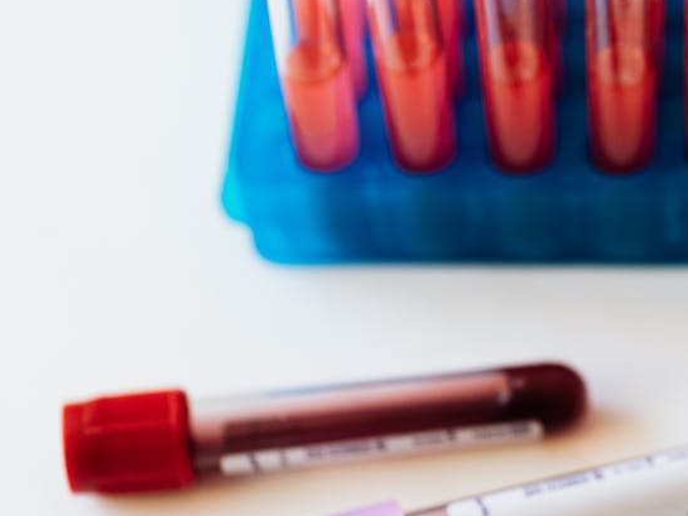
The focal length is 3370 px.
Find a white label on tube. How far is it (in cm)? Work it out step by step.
Position in the image: (380, 447)
Edges: (221, 466), (542, 427)
Size in pixels = sqrt((542 - 221)^2 + (466 - 427)^2) = 323 px
Physical size ≈ 4.9 cm
Distance = focal length * physical size / size in pixels = 3370 * 4.9 / 323 = 51.1 cm
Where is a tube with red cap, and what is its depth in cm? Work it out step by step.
Position in the image: (306, 427)
Edges: (63, 447), (582, 398)
Size in pixels = sqrt((582 - 63)^2 + (447 - 398)^2) = 521 px
Physical size ≈ 7.8 cm
Distance = focal length * physical size / size in pixels = 3370 * 7.8 / 521 = 50.5 cm
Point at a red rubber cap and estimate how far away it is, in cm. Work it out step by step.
Position in the image: (128, 443)
Edges: (63, 451), (186, 437)
Size in pixels = sqrt((186 - 63)^2 + (451 - 437)^2) = 124 px
Physical size ≈ 1.8 cm
Distance = focal length * physical size / size in pixels = 3370 * 1.8 / 124 = 48.9 cm
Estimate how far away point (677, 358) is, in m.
0.521
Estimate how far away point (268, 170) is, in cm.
52.3
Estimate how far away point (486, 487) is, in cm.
50.6
